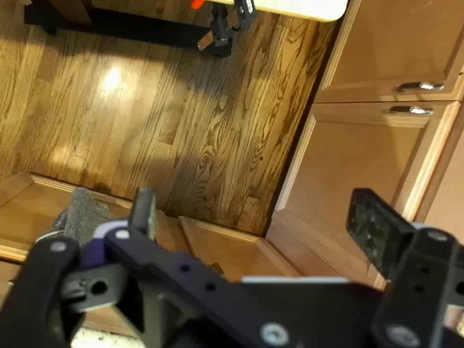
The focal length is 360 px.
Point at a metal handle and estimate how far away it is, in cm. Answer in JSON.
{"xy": [420, 85], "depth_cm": 80.8}
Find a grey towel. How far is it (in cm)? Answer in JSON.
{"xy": [87, 212], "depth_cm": 76.7}
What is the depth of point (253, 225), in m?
1.47
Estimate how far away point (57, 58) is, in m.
1.28
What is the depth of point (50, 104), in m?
1.31
